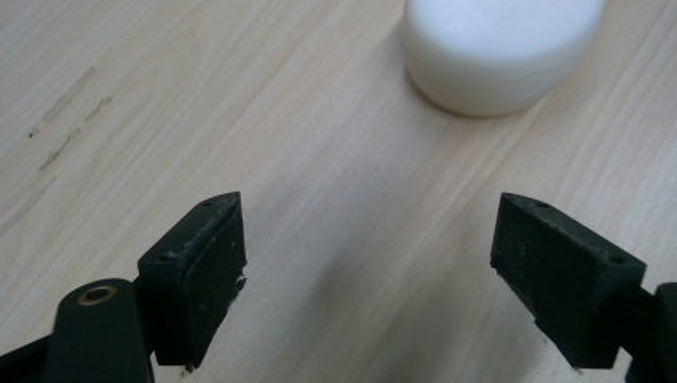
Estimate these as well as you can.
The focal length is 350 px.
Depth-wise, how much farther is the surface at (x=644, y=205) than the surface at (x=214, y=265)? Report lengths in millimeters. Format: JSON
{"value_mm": 46}
